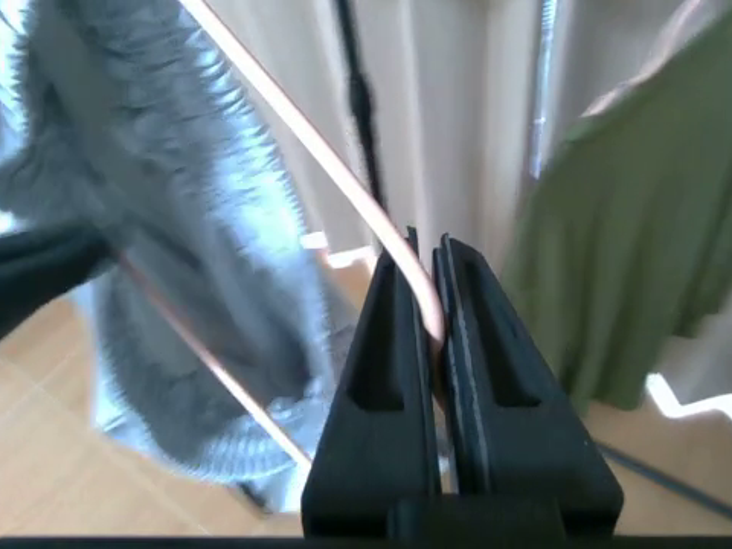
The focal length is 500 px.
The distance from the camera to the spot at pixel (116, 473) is 1281 mm.
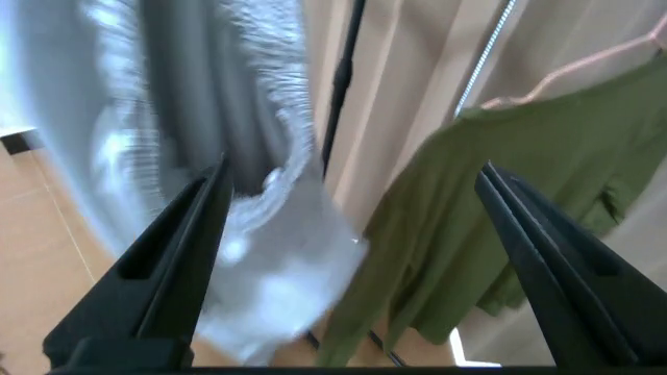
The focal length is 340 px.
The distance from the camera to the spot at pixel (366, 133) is 995 mm.
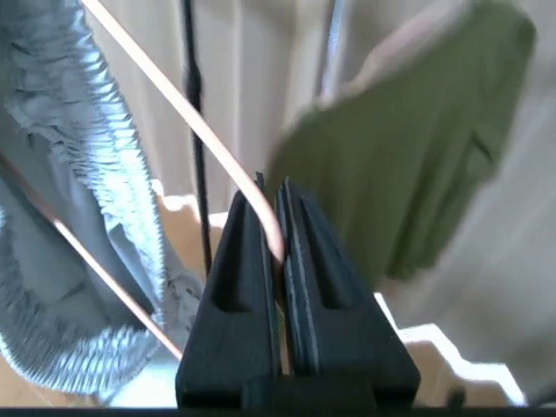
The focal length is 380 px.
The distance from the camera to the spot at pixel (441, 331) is 1190 mm.
